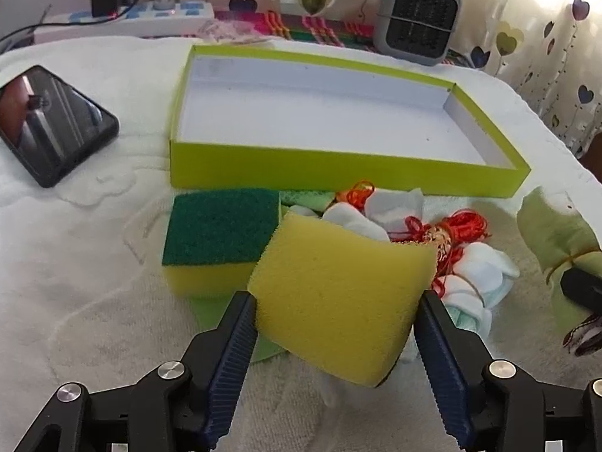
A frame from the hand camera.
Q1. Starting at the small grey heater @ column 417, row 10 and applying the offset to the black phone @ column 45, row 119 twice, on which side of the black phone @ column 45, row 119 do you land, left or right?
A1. left

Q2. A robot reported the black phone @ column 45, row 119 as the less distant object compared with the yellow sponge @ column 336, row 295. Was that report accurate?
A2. no

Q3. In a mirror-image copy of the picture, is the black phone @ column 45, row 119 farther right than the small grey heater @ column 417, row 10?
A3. yes

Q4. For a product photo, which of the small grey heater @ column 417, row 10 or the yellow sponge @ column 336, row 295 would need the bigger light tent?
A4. the small grey heater

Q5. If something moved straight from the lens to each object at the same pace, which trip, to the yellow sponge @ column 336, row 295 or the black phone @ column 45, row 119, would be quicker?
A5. the yellow sponge

